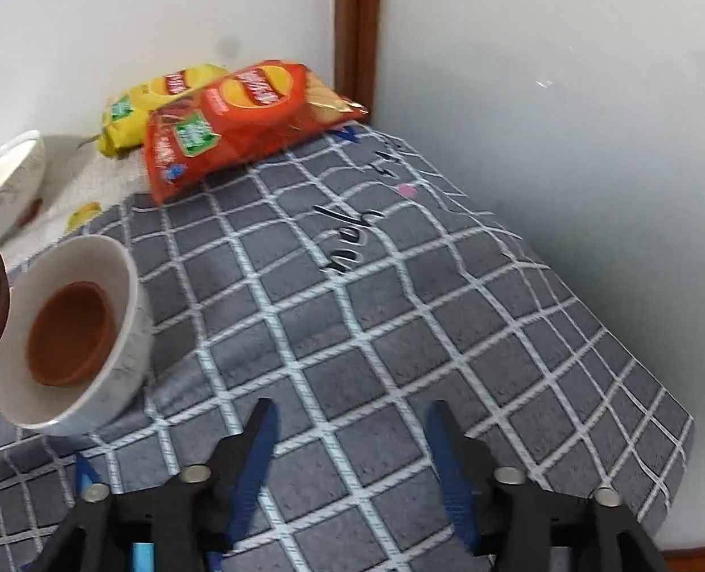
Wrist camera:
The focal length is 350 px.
Give the 3D distance separating the white bowl at pixel (78,330) and pixel (362,520).
Answer: 184 mm
What's the 3D distance pixel (483,571) to pixel (615,382)?
Answer: 174 mm
what depth is pixel (577,197) at
Answer: 280 mm
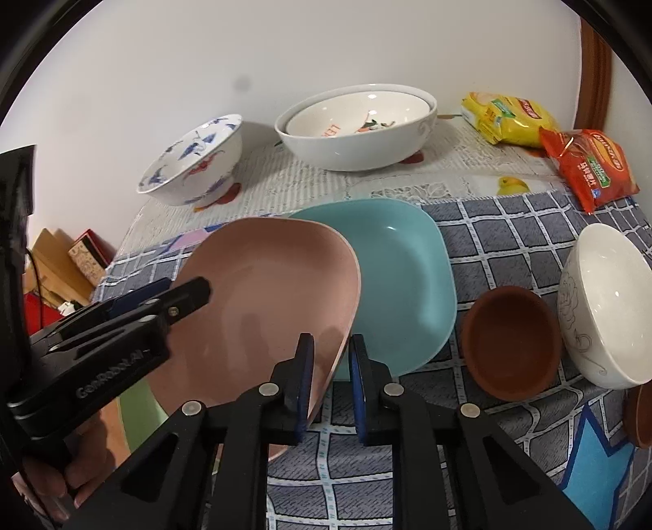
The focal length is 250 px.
Give the 3D distance separating the teal plate at pixel (399,277) and the pink plate at pixel (265,302).
Answer: 99 mm
What's the 3D distance pixel (504,269) to the brown bowl at pixel (509,334)?
Answer: 62 mm
what depth is pixel (531,162) at
Answer: 229 mm
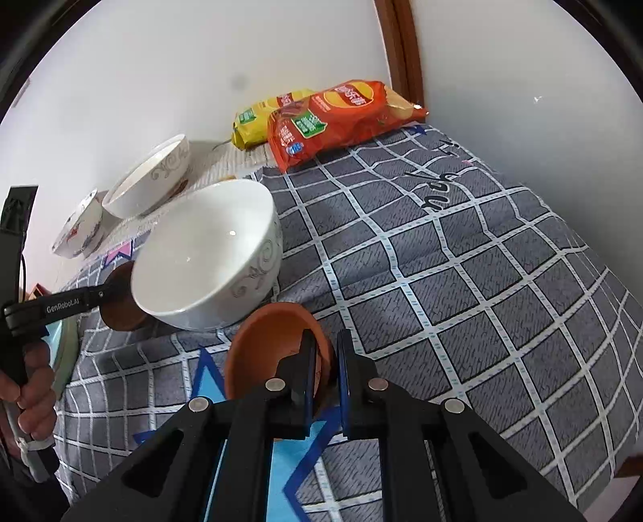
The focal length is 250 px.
Give the 3D distance separating the orange snack bag at pixel (338,117) and the large white bowl at pixel (149,181).
Answer: 277 mm
What's the 3D distance the yellow snack bag at pixel (257,121) to pixel (143,393)?
Answer: 380 mm
what depth is the orange snack bag at pixel (338,117) at
Answer: 244 mm
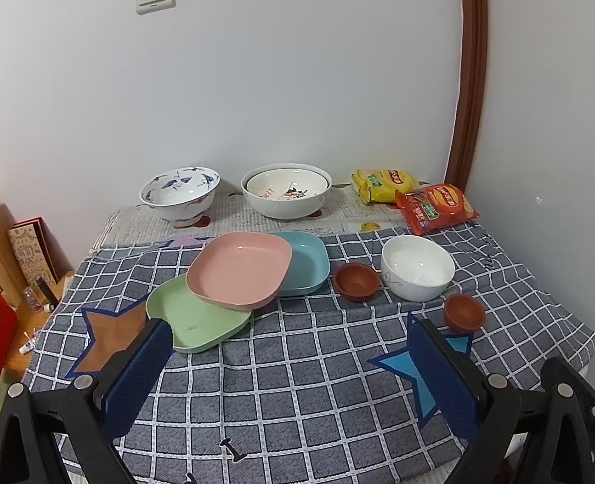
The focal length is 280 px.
Give the 3D distance separating the brown cup at pixel (356,281) and the blue-patterned bowl at pixel (180,192).
Answer: 456 mm
What's the 3D distance the green plate at pixel (195,319) to the pink plate at pixel (239,268)?
Answer: 101 mm
what depth is the wide white bowl at pixel (286,190) at
Answer: 673 mm
